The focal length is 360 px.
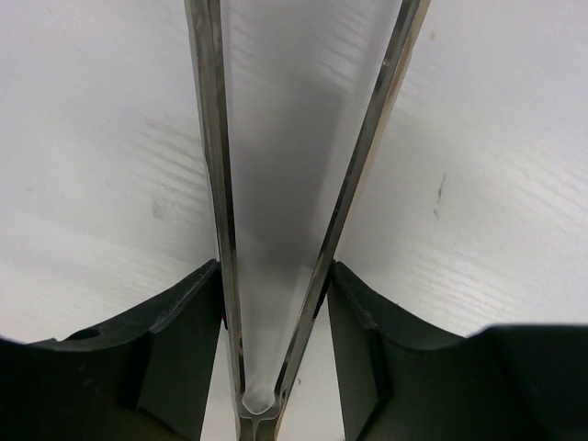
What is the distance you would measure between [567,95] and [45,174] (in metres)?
0.184

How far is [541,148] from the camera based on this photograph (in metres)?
0.126

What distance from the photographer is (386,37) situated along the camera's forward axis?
0.110 metres

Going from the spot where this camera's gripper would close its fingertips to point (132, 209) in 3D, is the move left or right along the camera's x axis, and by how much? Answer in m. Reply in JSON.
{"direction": "left", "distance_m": 0.055}

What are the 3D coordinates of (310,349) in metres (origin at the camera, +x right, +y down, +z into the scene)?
(0.010, 0.059, 0.170)

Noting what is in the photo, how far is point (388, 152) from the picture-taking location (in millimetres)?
127

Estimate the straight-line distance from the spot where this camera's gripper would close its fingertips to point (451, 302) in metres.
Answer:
0.079

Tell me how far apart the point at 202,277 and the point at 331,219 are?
0.052 metres

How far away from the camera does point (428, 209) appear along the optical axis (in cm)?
13.7

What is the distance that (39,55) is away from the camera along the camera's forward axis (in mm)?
113

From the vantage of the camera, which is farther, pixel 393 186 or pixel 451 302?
pixel 451 302

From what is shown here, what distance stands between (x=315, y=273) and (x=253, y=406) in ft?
0.301

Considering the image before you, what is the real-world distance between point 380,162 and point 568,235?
0.085 meters

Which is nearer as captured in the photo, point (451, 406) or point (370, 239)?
point (451, 406)

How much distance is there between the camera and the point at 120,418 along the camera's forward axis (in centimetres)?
6.5

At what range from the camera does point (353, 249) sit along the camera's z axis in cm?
14.5

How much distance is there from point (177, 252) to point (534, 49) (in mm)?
143

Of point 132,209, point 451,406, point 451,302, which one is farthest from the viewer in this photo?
point 451,302

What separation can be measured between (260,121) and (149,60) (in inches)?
1.57

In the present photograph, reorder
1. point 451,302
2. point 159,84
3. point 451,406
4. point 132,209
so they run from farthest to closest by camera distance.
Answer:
point 451,302 > point 132,209 > point 159,84 > point 451,406

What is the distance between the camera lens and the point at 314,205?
0.445 feet

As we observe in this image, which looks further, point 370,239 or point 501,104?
point 370,239

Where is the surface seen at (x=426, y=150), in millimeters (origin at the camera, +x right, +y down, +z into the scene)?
(48, -27, 126)

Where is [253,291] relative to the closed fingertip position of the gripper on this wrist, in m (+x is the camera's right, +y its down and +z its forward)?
(-0.011, 0.011, 0.005)

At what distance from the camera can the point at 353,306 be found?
95 mm

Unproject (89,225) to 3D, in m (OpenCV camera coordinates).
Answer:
(-0.079, 0.000, 0.140)

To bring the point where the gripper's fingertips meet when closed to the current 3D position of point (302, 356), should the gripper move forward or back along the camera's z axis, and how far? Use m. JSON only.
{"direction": "forward", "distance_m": 0.023}
